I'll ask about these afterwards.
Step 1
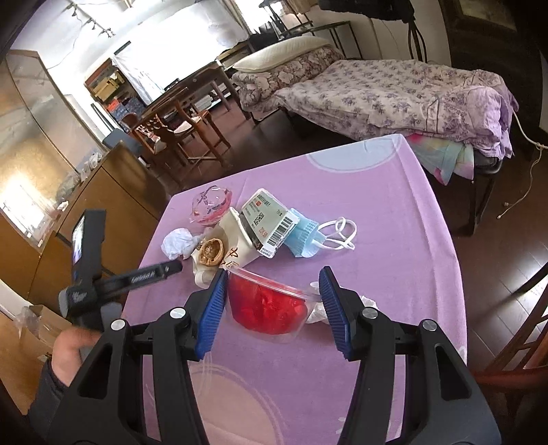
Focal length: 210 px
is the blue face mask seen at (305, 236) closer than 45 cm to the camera yes
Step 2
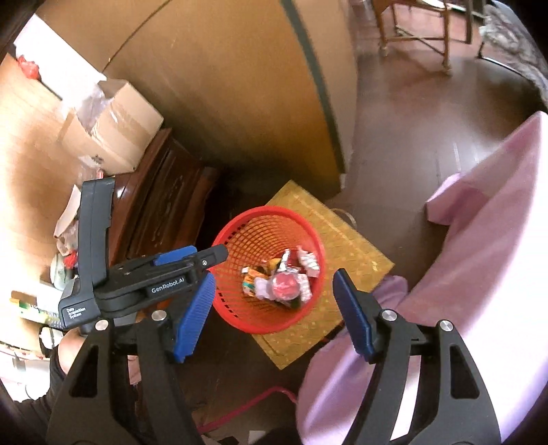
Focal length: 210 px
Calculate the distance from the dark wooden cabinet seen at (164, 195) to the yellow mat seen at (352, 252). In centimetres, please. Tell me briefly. Close to 50.1 cm.
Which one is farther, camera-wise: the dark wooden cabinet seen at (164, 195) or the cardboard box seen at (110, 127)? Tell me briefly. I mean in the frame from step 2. I'd go with the dark wooden cabinet.
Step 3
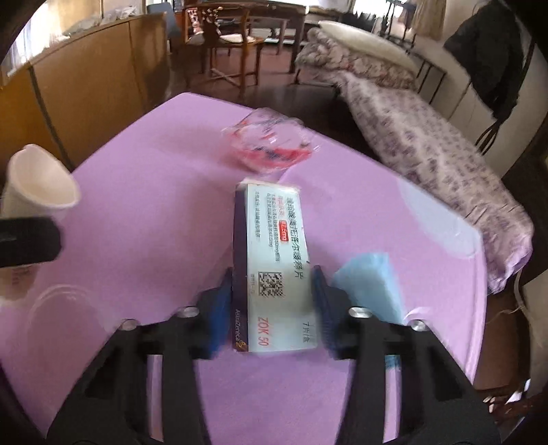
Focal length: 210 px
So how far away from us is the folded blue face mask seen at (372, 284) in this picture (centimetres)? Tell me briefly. Depth: 10.8 cm.
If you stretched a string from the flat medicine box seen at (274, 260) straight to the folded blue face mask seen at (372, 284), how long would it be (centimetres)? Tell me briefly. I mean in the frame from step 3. About 5.8 cm, straight-line.
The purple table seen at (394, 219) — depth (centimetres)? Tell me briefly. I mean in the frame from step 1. Maybe 18.8 cm.
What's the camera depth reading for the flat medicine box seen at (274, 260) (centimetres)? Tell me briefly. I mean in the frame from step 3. The flat medicine box seen at (274, 260) sits about 11.6 cm away.
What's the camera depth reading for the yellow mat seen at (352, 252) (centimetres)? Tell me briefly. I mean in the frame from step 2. Its depth is about 44.7 cm.
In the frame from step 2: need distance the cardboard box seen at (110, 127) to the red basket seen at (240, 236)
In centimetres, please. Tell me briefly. Just about 42.3 cm.
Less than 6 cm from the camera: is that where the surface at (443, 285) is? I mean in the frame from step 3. no
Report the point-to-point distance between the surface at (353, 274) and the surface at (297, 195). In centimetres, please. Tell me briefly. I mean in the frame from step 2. I'd say 25.4 cm.
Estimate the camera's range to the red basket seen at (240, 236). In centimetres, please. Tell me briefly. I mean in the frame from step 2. About 40.7 cm from the camera.
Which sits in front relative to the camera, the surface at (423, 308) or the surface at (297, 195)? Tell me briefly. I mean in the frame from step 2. The surface at (423, 308), I think.
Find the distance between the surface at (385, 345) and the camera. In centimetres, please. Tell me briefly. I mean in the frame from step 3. 5.7 cm or so.
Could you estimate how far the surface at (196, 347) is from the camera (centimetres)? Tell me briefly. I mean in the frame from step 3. Approximately 6.3 cm.
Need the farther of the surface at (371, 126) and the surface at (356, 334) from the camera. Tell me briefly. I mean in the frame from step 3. The surface at (371, 126), by depth.
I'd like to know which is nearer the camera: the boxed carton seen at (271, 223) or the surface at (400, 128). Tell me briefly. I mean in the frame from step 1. Pretty sure it's the boxed carton seen at (271, 223).
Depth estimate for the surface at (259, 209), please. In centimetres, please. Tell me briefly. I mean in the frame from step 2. Roughly 37.1 cm.
